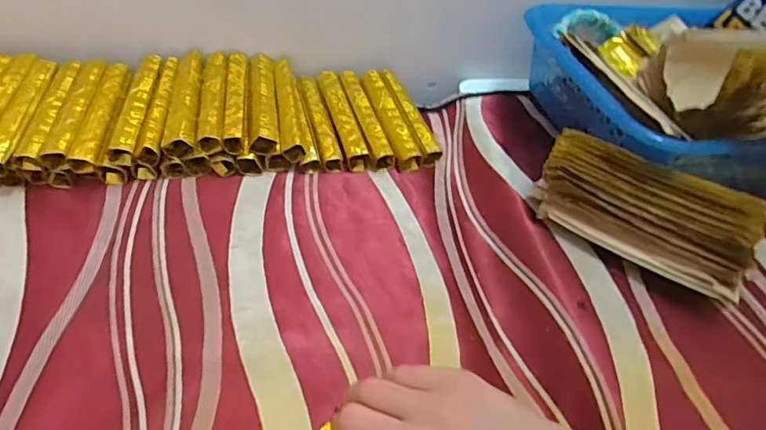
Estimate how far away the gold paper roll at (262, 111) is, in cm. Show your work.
Edges: (264, 55), (264, 156)
Actual size ≈ 9.4 cm
Size in the image = 156 − 55 = 101 px
Focal length ≈ 490 px
Distance from the camera = focal length × actual size ÷ size in the image = 490 × 9.4 ÷ 101 = 45.6 cm
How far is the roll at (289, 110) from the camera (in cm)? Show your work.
Edges: (285, 58), (294, 163)
Actual size ≈ 9.9 cm
Size in the image = √((294 − 285)² + (163 − 58)²) = 105 px
Distance from the camera = focal length × actual size ÷ size in the image = 490 × 9.9 ÷ 105 = 46.2 cm
